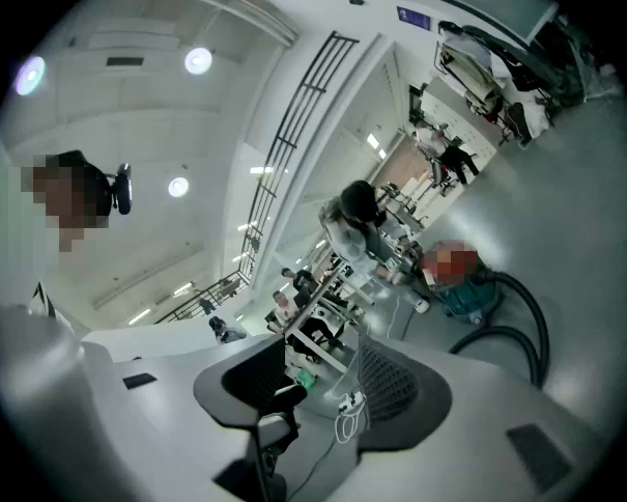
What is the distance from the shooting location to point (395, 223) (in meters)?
1.02

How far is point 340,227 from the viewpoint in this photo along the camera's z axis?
1015 millimetres

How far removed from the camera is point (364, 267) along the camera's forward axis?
3.503 feet

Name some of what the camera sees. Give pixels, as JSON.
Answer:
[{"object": "vacuum cleaner", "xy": [469, 285]}, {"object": "hose", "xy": [542, 334]}]

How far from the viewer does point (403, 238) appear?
1.02 metres

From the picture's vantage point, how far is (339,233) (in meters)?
1.02

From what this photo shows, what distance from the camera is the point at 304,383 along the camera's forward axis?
172.2 centimetres
